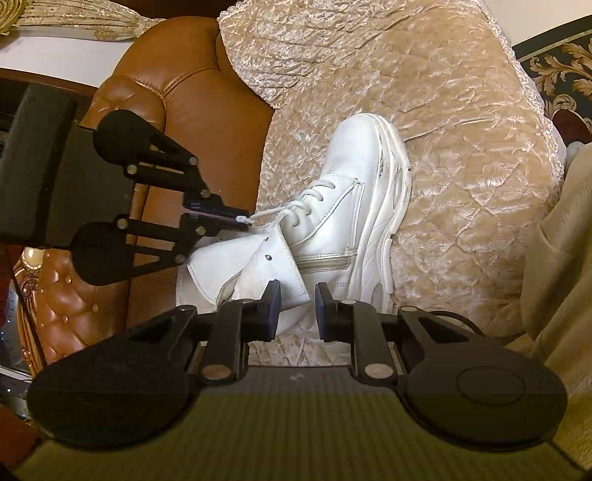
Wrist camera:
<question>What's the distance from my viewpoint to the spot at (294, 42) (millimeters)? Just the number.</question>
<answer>510</answer>
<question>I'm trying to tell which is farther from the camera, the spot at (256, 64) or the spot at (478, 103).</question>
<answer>spot at (256, 64)</answer>
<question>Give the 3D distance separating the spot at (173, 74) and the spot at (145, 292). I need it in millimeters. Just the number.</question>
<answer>605</answer>
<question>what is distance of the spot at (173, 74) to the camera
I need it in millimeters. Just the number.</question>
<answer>647</answer>
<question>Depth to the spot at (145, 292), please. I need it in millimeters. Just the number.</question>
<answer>546</answer>
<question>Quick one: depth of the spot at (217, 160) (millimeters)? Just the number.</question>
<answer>628</answer>
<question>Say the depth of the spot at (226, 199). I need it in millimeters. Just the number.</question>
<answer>610</answer>
